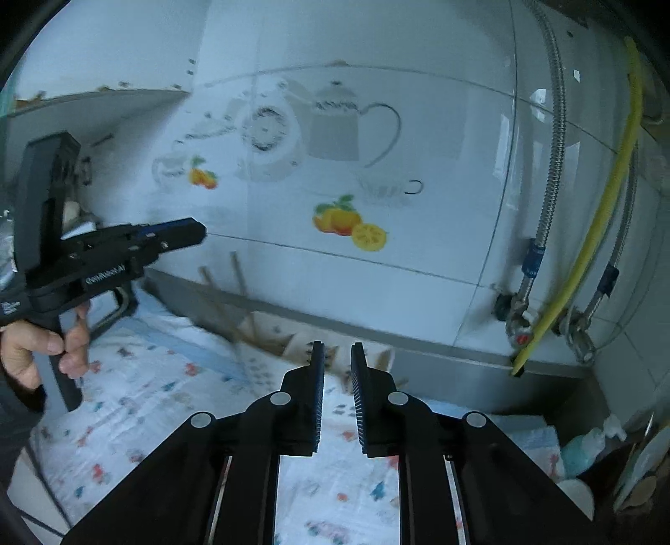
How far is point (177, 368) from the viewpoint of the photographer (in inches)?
15.75

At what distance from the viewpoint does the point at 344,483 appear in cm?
26.7

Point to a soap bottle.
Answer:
(586,445)

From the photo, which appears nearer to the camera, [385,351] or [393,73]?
[393,73]

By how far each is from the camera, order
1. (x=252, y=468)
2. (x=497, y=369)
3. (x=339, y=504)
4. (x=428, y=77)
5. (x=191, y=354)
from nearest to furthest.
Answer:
1. (x=252, y=468)
2. (x=428, y=77)
3. (x=339, y=504)
4. (x=497, y=369)
5. (x=191, y=354)

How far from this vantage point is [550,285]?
0.264 m

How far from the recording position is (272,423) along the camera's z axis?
0.066 metres

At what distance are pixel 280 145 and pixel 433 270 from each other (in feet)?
0.836

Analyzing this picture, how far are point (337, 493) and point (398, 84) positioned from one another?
1.645 ft

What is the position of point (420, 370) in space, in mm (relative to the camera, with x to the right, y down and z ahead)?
(131, 131, 364)

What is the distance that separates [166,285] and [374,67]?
0.541 metres

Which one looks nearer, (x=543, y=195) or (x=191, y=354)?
(x=543, y=195)

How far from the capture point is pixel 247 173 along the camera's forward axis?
323 mm

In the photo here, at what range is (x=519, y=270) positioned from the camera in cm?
27.4

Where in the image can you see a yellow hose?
(603, 210)

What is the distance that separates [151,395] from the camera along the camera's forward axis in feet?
1.100

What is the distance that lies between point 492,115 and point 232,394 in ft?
1.771

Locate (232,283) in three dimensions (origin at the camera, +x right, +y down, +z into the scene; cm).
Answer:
(-17.9, -0.3, 42.8)

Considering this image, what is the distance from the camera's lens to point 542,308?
28.1 centimetres

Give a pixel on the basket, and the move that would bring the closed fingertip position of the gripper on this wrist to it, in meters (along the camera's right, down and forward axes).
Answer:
(272, 336), offset (-0.088, 0.036, 0.224)
